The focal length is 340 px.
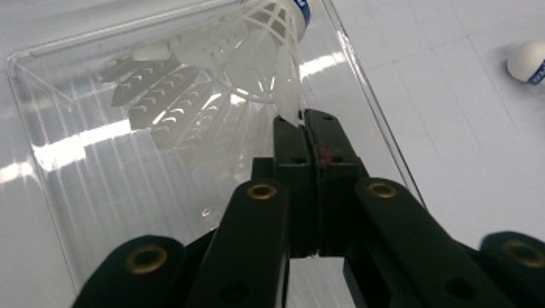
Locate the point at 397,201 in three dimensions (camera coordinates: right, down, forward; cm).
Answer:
(2.8, 1.1, 7.5)

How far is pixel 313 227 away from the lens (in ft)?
0.296

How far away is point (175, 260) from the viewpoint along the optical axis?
0.062 m

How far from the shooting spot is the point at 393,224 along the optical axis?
0.220 ft

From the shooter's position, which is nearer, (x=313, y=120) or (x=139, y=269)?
(x=139, y=269)

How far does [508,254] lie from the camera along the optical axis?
0.196 feet

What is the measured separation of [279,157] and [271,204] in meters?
0.020

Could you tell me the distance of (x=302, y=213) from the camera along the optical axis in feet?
0.292

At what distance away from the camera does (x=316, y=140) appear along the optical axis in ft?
0.330

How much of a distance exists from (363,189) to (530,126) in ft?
0.946

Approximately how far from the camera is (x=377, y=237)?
0.066 m

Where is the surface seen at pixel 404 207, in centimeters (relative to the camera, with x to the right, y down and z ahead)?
(2.9, 1.2, 7.3)

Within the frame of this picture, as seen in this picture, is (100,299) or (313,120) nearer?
(100,299)

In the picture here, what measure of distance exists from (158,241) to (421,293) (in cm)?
4.8

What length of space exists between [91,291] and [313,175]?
0.055 m

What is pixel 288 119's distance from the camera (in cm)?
12.7
